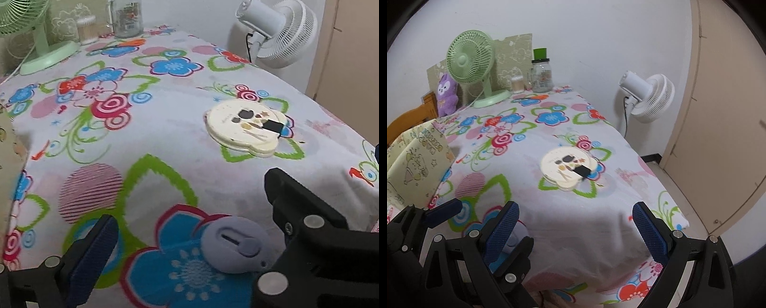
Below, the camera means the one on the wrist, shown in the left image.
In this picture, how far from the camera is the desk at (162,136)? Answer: approx. 20.2 centimetres
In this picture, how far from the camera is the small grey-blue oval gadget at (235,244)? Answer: approx. 11.6 centimetres
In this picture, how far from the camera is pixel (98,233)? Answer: approx. 9.2 centimetres
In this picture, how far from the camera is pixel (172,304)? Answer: approx. 10.0 centimetres
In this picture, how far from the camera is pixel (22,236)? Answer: approx. 12.5 centimetres
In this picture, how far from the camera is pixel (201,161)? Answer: approx. 17.7 centimetres
